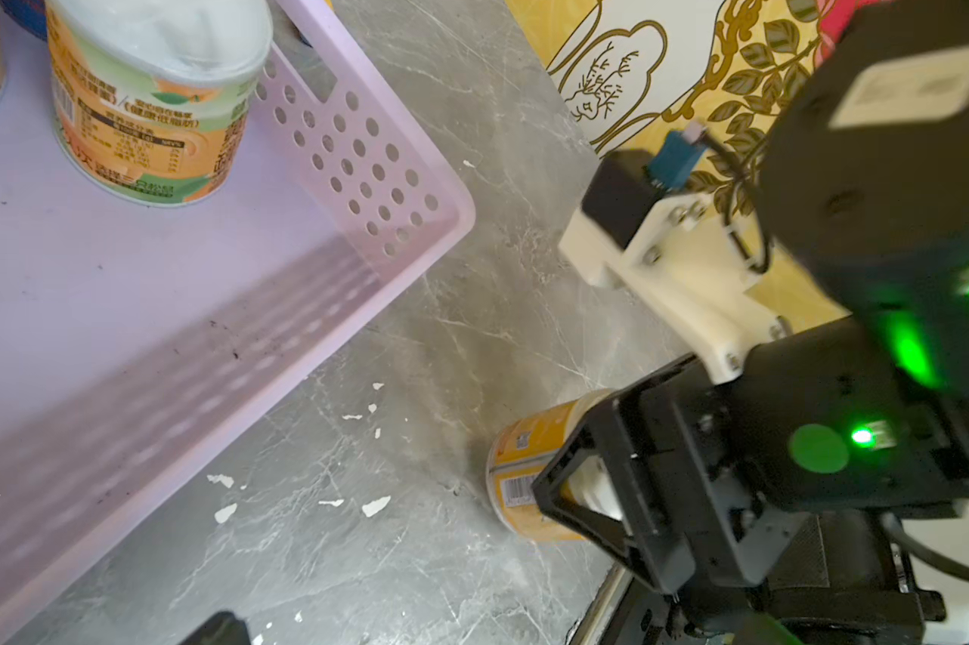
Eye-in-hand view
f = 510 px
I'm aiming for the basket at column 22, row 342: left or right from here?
Left.

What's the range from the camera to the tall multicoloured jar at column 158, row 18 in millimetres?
~187 mm.

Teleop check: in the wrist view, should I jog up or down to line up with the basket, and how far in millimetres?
3 mm up.

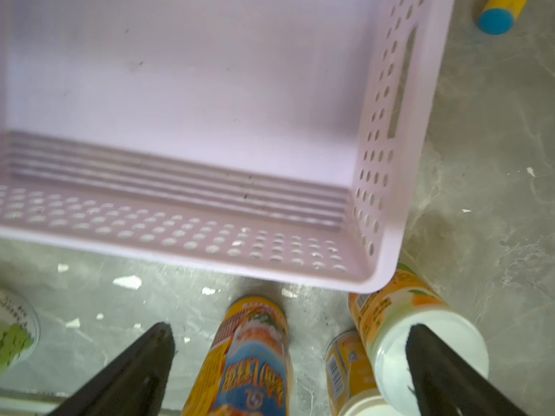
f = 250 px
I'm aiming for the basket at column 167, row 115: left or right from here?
Left.

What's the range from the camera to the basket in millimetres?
~225 mm.

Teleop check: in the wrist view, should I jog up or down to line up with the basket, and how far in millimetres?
46 mm up.

